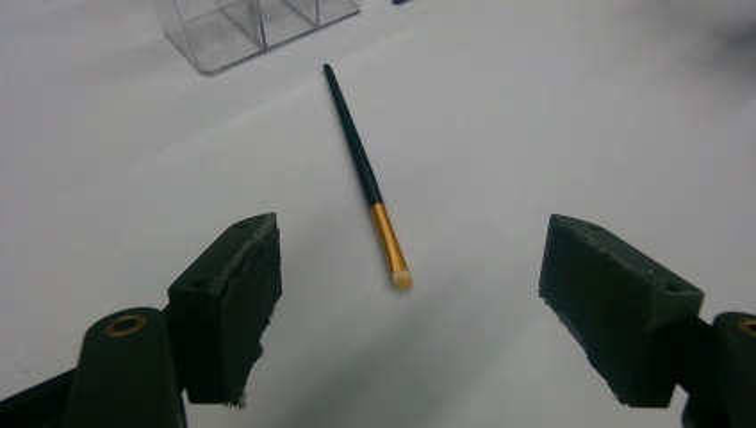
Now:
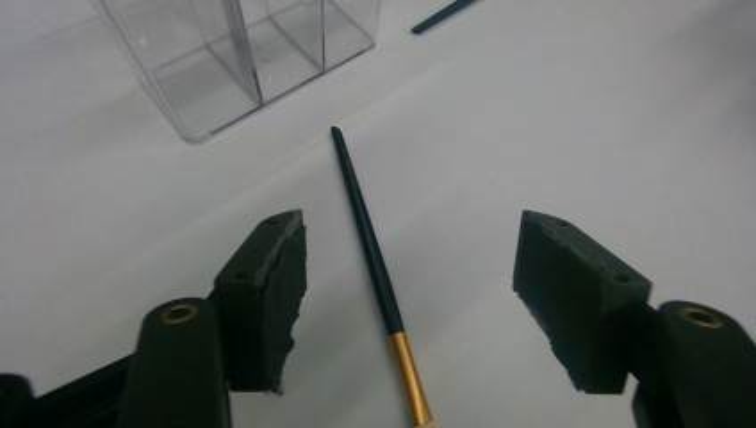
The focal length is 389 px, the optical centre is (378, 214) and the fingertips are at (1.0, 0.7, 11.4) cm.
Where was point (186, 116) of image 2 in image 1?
[202, 56]
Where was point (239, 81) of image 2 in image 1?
[248, 33]
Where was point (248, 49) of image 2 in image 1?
[258, 9]
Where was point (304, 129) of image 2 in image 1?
[299, 68]
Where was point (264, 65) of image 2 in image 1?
[268, 22]
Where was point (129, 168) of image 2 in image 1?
[151, 93]
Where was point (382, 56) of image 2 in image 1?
[367, 19]
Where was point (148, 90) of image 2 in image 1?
[172, 38]
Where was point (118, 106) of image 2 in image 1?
[145, 50]
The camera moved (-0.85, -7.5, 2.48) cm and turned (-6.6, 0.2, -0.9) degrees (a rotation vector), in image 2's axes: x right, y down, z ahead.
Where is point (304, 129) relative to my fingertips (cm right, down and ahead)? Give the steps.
Match in image 1: (299, 68)
Lens distortion: small
Corrected for the turn = (299, 68) rotated by (6.6, -0.2, 0.9) degrees = (296, 13)
Shift in y = 13 - 129 = -116 px
Pixels from centre = 13 - 214 = -201 px
Depth = (focal length · move down - pixels from centre · move ahead) / shift = (389 · (-7.5) - (-201) · 2.48) / (-116) = (-2917.5 - (-498.48)) / (-116) = -2419.02 / (-116) = 20.9 cm
Right of the camera = (x - centre x) · depth / focal length = (304 - 378) · 20.9 / 389 = -4.0 cm
Down from the camera = (y - centre y) · depth / focal length = (129 - 214) · 20.9 / 389 = -4.6 cm
Offset = (right, down, depth) - fingertips = (-4.0, -4.6, 20.9) - (1.0, 0.7, 11.4) = (-5.0, -5.3, 9.5) cm
Between the fingers? no
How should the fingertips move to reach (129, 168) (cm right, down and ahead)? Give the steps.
Match in image 1: (151, 93)
Lens distortion: small
Corrected for the turn = (151, 93) rotated by (6.6, -0.2, 0.9) degrees = (141, 38)
Shift in y = 38 - 168 = -130 px
Pixels from centre = 38 - 214 = -176 px
Depth = (focal length · move down - pixels from centre · move ahead) / shift = (389 · (-7.5) - (-176) · 2.48) / (-130) = (-2917.5 - (-436.48)) / (-130) = -2481.02 / (-130) = 19.1 cm
Right of the camera ≈ -12.4 cm
Down from the camera ≈ -2.3 cm
Offset = (right, down, depth) - fingertips = (-12.4, -2.3, 19.1) - (1.0, 0.7, 11.4) = (-13.4, -3.0, 7.7) cm
Between the fingers? no
